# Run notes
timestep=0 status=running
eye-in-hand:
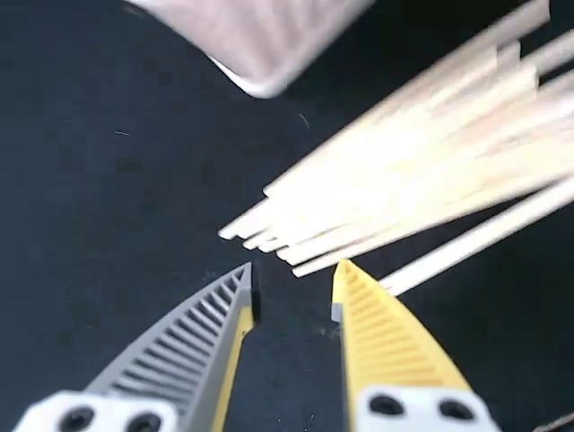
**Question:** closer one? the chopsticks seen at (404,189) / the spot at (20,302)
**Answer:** the chopsticks seen at (404,189)

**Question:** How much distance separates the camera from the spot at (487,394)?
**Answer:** 250 millimetres

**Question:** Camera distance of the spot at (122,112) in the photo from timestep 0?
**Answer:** 263 millimetres

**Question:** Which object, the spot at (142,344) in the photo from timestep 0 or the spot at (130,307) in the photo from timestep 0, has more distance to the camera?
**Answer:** the spot at (130,307) in the photo from timestep 0

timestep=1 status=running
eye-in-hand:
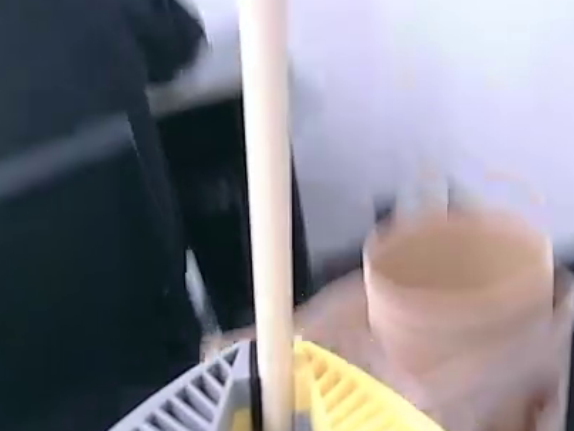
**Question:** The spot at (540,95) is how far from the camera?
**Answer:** 801 millimetres

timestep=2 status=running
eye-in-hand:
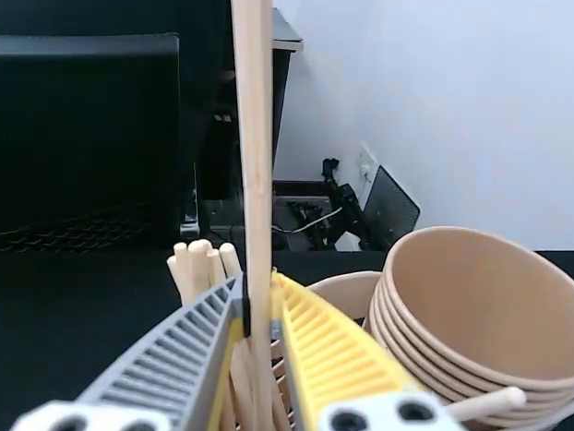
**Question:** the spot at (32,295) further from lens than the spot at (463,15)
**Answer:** no

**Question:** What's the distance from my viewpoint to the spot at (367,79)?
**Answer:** 1486 millimetres

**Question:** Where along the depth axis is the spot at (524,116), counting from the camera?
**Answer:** 888 millimetres

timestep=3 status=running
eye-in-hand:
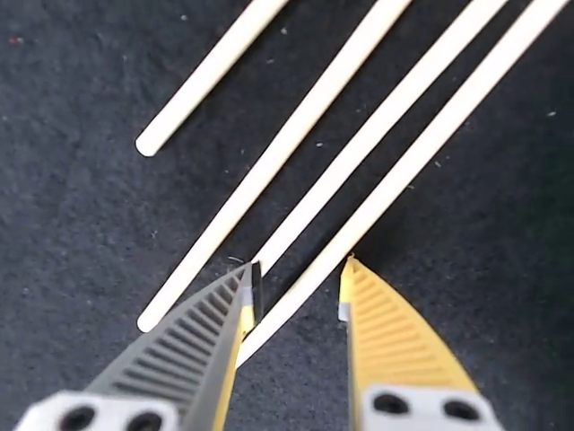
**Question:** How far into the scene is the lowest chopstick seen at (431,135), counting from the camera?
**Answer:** 103 millimetres

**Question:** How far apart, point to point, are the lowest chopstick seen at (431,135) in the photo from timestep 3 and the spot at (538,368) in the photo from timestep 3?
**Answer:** 81 millimetres

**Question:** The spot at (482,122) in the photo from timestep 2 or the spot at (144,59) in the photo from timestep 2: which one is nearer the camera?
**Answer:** the spot at (144,59) in the photo from timestep 2

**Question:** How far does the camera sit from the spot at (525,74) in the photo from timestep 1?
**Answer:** 803 millimetres

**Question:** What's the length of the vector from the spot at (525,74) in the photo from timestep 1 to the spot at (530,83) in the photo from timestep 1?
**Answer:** 13 millimetres

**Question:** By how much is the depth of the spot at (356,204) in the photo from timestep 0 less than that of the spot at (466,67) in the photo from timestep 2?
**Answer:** 798 millimetres

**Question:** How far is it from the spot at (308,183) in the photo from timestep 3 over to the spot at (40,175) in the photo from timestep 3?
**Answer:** 76 millimetres

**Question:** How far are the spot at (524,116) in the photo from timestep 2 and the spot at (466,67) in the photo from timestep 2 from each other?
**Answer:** 224 millimetres

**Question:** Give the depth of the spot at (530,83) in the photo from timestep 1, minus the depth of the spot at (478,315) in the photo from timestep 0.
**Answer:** 557 millimetres

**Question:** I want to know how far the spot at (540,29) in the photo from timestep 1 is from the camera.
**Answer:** 771 millimetres

